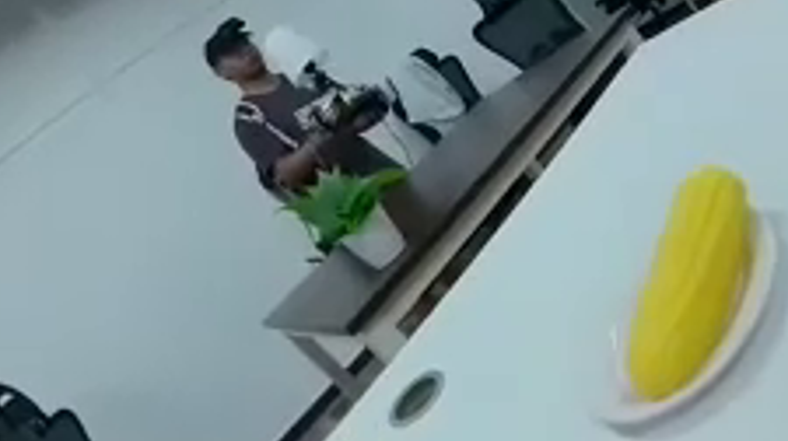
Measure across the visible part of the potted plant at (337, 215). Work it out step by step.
True size ≈ 18.4 cm
Opposite edges: (295, 214), (389, 218)
Apparent size = √((389 − 295)² + (218 − 214)²) = 94 px
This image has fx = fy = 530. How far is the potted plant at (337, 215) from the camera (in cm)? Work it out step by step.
Depth = focal length × true size / apparent size = 530 × 18.4 / 94 = 103.7 cm
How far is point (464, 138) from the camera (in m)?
1.568
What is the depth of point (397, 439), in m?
0.446
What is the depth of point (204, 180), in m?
2.834
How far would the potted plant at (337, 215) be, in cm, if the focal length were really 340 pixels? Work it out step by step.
Depth = focal length × true size / apparent size = 340 × 18.4 / 94 = 66.6 cm
